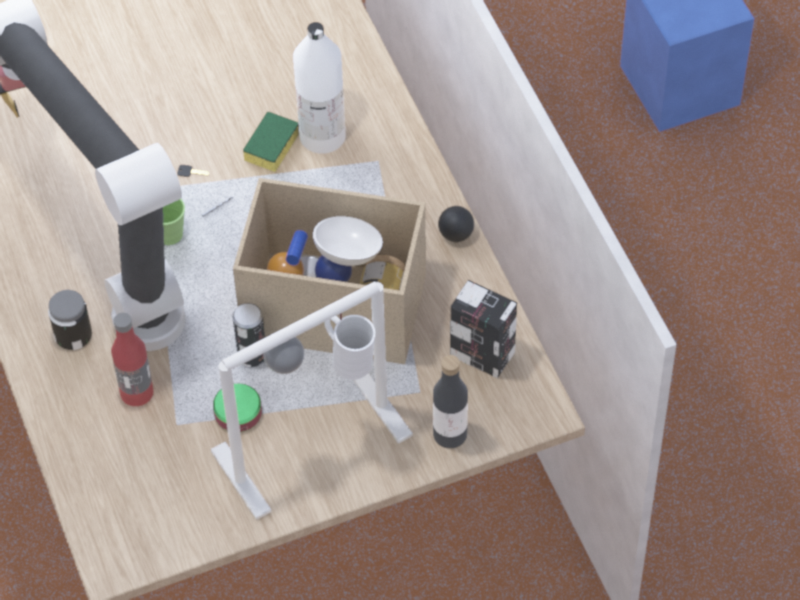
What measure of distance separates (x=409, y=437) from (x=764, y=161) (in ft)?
5.739

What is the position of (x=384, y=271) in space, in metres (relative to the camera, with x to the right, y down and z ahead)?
(-0.028, -0.051, 4.266)

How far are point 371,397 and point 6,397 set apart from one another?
133.5cm

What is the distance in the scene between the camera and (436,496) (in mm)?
5100

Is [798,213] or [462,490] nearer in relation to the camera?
[462,490]

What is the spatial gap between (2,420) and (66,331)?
3.469 feet

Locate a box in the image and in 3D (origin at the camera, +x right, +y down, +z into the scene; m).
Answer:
(483,328), at (0.145, 0.049, 4.128)

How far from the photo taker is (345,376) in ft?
12.994

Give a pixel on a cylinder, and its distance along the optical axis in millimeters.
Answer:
(296, 247), 4185 millimeters

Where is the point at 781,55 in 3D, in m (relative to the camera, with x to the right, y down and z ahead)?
(0.923, -0.592, 5.773)

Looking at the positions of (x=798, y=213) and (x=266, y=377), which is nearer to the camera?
(x=266, y=377)

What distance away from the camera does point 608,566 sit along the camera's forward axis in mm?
4886

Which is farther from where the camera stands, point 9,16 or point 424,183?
point 424,183

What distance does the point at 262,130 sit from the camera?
177.69 inches

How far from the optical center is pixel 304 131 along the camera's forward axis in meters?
4.490

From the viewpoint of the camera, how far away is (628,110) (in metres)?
5.685

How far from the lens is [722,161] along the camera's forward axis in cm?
559.5

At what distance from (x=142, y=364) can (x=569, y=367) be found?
3.124 feet

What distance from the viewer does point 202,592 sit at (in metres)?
4.979
